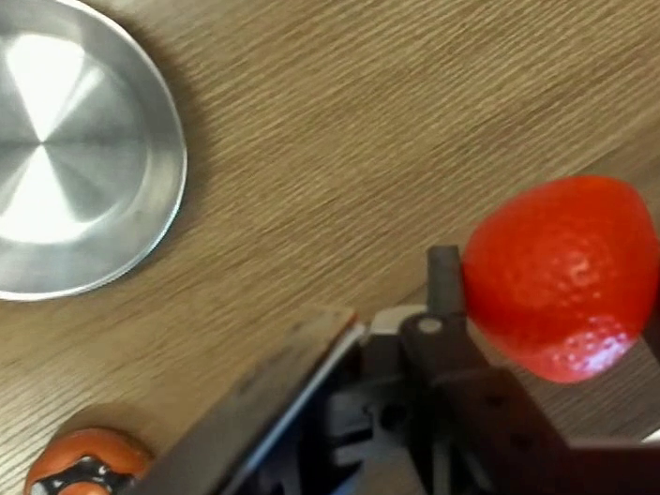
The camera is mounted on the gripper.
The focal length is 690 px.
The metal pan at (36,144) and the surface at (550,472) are 323 millimetres apart.
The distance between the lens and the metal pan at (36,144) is 349 millimetres.
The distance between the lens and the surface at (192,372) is 384 millimetres.
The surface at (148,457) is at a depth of 386 millimetres.
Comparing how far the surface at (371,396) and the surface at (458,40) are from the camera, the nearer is the surface at (371,396).
